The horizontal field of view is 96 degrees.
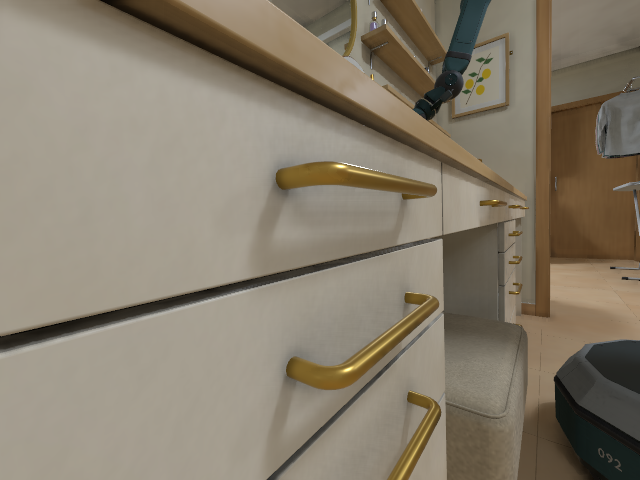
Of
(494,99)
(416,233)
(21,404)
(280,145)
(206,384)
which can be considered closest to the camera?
(21,404)

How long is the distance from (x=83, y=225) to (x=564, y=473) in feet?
3.65

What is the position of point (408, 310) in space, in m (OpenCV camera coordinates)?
(0.087, 0.070, 0.284)

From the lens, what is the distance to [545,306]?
1.80 m

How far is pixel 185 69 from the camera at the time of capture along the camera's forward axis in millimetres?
108

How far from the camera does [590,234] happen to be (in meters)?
3.82

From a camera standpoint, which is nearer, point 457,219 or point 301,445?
point 301,445

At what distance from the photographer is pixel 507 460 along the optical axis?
1.494 feet

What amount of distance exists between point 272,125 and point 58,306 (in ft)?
0.36

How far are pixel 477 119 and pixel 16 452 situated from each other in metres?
2.37

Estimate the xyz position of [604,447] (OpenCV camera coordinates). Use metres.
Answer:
(0.641, 0.468, 0.648)

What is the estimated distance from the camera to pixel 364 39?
48.88 inches

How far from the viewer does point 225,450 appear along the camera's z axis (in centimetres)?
12.2

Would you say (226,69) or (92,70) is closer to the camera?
(92,70)

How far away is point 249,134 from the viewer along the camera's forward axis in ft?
0.43

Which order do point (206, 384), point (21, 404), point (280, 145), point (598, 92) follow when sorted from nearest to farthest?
point (21, 404) → point (206, 384) → point (280, 145) → point (598, 92)

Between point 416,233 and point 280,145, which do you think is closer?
point 280,145

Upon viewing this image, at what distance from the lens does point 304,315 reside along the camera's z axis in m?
0.16

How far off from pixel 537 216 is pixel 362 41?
1472 millimetres

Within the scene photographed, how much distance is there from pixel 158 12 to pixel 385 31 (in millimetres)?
1390

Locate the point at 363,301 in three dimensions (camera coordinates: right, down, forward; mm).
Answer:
(32, 46, 214)

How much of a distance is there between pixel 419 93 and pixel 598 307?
186.8 cm

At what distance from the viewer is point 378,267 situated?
0.764 feet
